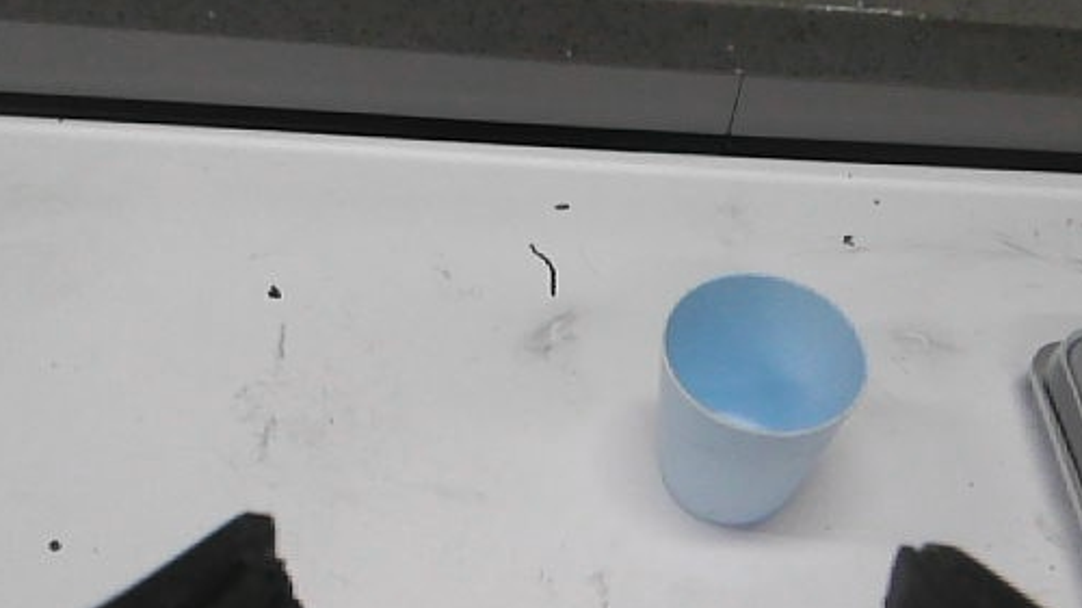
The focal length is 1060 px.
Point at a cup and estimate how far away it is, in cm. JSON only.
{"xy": [762, 377], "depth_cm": 43.7}
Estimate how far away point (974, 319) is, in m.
0.511
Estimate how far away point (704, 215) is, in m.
0.541
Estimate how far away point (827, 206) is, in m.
0.552
